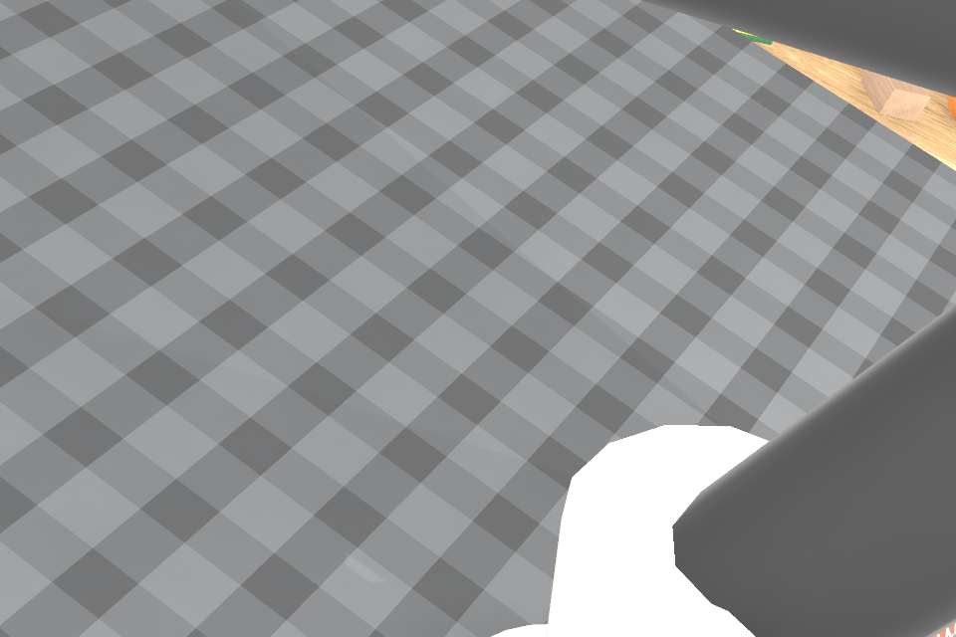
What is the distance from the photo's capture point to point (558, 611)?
1.663 ft

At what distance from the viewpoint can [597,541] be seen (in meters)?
0.509

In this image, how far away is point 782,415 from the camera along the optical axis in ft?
2.659

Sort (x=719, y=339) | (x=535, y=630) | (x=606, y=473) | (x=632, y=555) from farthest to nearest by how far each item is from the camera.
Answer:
(x=719, y=339) → (x=535, y=630) → (x=606, y=473) → (x=632, y=555)

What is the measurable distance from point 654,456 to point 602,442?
22.4cm

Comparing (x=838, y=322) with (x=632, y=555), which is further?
(x=838, y=322)

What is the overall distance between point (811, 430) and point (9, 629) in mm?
294

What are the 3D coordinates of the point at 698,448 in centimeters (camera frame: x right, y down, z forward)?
(7.2, 4.3, 52.4)

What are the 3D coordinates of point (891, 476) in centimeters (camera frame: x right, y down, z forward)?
(11.2, 4.3, 43.2)

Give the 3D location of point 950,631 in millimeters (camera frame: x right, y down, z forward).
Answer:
(184, 122, 622)

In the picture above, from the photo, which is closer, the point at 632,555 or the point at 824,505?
the point at 824,505

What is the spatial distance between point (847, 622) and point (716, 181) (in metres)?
0.524

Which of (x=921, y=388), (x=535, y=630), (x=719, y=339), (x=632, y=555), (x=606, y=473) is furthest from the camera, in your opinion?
(x=719, y=339)

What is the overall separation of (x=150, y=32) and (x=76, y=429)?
0.953 feet

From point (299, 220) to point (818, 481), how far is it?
39.4 centimetres

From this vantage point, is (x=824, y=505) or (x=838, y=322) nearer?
(x=824, y=505)

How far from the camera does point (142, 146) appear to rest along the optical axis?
0.784m

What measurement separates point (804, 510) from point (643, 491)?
0.074 metres

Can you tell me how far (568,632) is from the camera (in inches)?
19.38

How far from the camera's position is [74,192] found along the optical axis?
743 millimetres

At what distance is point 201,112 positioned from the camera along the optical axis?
2.690 ft

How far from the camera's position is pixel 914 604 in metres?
0.443

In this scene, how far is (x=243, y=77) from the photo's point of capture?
2.805 feet
